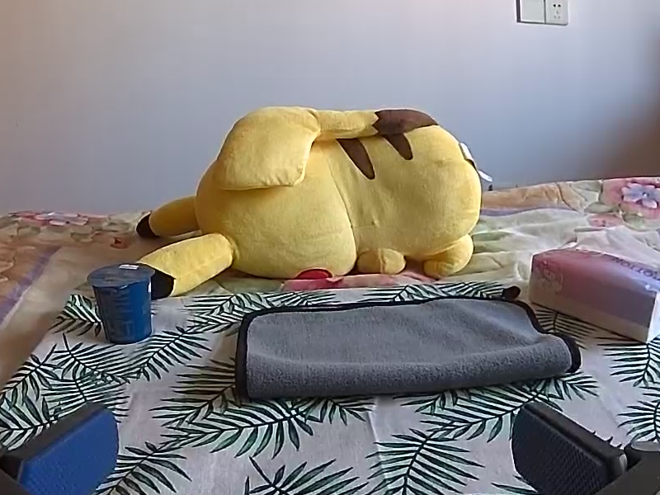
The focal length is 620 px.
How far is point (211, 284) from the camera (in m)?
0.744
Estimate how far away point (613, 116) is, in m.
1.742
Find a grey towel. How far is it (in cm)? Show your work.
Position in the image: (439, 344)
Opposite edges: (237, 358), (561, 337)
Size in pixels = sqrt((561 - 237)^2 + (358 - 337)^2) = 325 px
Physical size ≈ 27.3 cm
Depth = focal length * physical size / size in pixels = 620 * 27.3 / 325 = 52.1 cm
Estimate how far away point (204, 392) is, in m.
0.488
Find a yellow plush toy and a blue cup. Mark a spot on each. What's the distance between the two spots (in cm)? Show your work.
Yellow plush toy: at (302, 188), depth ≈ 75.3 cm
Blue cup: at (118, 288), depth ≈ 55.5 cm
Difference in the image plane ≈ 20.4 cm
Depth difference = 75.3 - 55.5 = 19.8 cm
Straight-line distance = sqrt(difference in the image plane^2 + depth difference^2) = sqrt(20.4^2 + 19.8^2) = 28.4 cm
